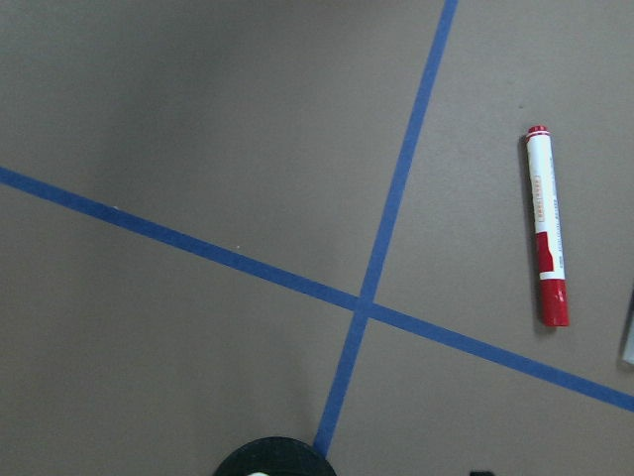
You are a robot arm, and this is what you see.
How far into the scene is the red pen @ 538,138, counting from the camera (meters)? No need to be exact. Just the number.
0.32
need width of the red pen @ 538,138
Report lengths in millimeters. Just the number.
15
